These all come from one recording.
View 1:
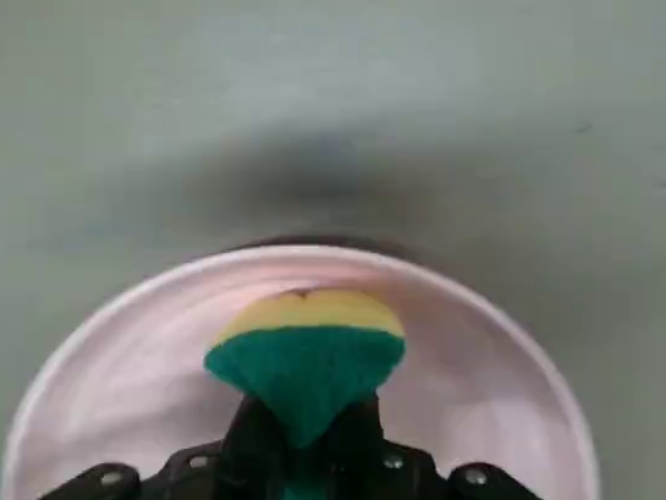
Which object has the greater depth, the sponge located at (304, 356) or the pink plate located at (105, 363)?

pink plate

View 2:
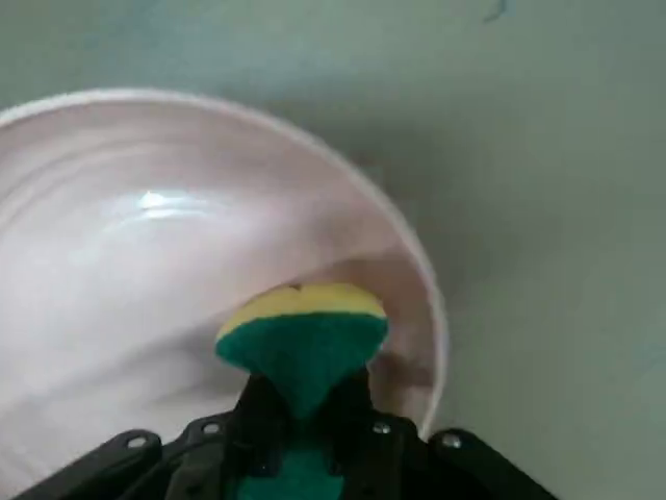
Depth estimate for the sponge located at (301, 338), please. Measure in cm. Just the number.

13.2

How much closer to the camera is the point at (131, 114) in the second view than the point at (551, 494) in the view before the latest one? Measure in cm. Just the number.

4.3

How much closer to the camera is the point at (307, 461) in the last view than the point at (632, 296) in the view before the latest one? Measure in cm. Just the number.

4.3

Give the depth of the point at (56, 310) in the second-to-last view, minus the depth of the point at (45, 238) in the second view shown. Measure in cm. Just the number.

2.7

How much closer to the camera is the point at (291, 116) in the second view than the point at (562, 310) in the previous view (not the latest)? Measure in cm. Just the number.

2.3

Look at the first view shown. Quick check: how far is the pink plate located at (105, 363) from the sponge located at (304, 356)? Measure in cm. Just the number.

7.6

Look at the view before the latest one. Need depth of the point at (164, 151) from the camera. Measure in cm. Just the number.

15.7

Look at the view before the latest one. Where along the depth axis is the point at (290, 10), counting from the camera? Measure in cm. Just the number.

14.8

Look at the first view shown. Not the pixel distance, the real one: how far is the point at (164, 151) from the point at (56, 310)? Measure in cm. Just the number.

7.1

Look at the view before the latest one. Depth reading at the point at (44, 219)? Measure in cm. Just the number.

16.3

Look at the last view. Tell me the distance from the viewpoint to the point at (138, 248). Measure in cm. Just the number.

14.9

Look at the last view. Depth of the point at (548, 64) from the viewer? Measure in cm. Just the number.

14.8

